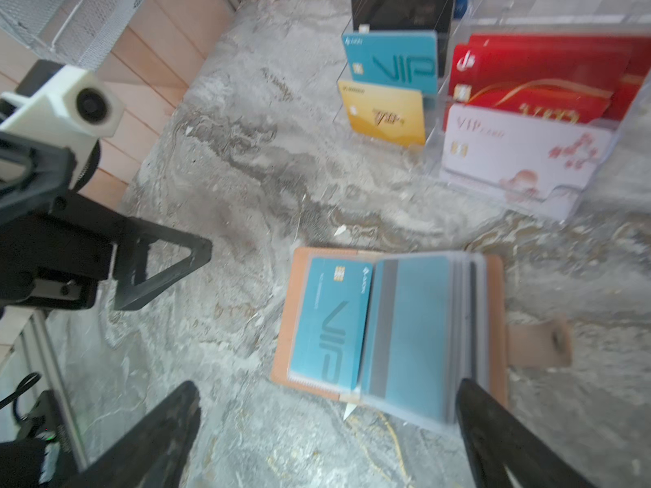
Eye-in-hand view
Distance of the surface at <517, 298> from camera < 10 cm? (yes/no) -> No.
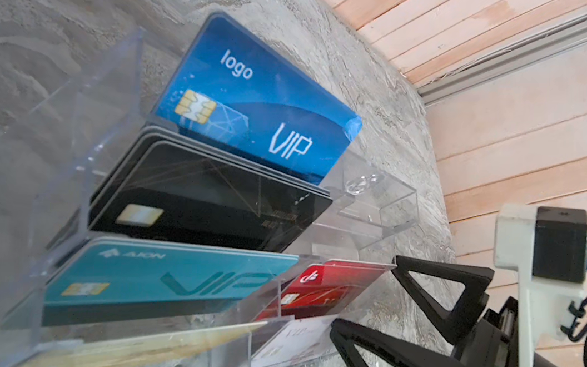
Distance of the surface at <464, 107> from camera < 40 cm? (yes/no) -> No.
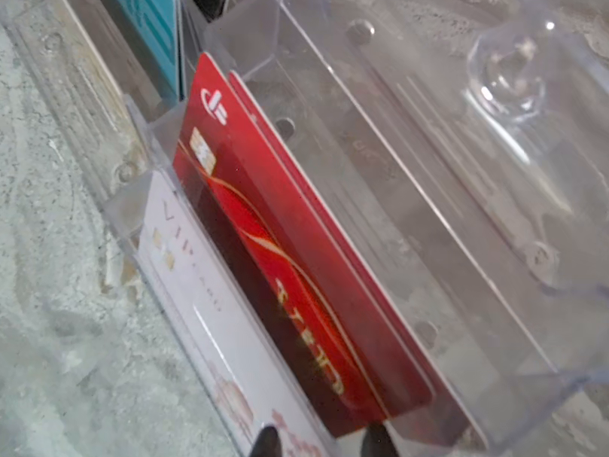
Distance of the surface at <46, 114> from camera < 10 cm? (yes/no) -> No.
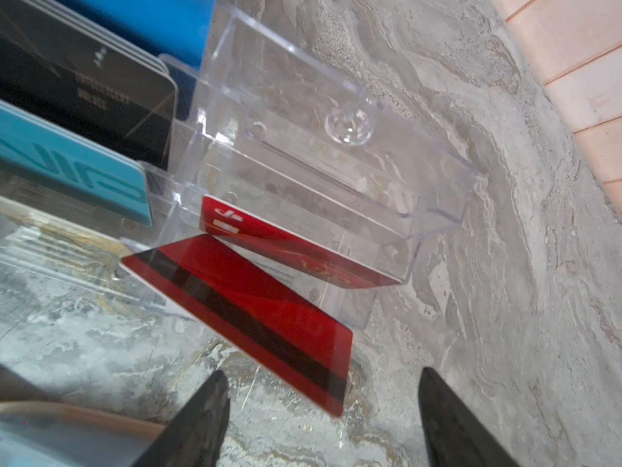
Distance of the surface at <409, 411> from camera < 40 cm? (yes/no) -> Yes.
